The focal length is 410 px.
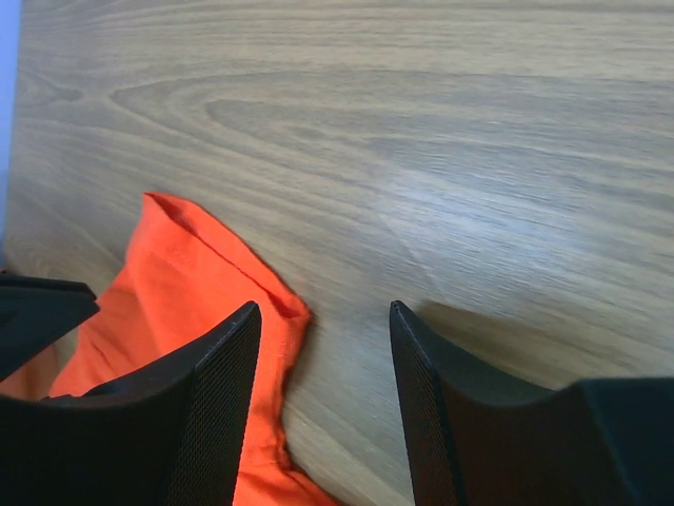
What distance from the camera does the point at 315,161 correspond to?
0.183m

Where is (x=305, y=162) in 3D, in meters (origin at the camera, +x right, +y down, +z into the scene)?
(-0.015, -0.042, 0.186)

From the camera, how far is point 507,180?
0.134 meters

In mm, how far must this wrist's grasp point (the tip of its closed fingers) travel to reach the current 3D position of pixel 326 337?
36

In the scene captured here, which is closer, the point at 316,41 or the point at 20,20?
the point at 316,41

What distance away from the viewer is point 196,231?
22.9cm

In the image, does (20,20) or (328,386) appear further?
(20,20)

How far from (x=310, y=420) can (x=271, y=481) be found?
0.033 meters

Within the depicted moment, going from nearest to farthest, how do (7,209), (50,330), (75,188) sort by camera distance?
(50,330) < (75,188) < (7,209)

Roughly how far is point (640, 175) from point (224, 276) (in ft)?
0.575

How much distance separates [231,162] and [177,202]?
0.160ft

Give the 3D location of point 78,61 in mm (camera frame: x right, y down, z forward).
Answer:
(-214, -159, 335)

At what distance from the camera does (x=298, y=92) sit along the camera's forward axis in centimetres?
18.8

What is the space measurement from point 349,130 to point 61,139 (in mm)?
316

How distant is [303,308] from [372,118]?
3.39 inches

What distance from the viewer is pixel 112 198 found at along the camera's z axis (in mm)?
302

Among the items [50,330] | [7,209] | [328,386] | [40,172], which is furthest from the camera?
[7,209]

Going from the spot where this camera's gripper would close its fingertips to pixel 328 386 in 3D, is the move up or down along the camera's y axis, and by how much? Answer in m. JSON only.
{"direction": "down", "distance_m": 0.038}

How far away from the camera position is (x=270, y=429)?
0.632 ft

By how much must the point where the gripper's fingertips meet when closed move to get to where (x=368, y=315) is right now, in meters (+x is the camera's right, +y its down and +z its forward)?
(0.017, 0.005, 0.019)

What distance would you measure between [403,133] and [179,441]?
0.126m

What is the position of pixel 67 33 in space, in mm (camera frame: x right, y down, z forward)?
(-231, -189, 347)

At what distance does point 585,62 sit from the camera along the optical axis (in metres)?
0.120

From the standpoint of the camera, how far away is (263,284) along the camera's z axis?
19.9 centimetres

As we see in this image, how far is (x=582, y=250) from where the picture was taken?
4.78 inches

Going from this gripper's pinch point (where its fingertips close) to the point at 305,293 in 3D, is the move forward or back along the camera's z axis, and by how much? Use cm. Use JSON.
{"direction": "forward", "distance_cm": 3.9}
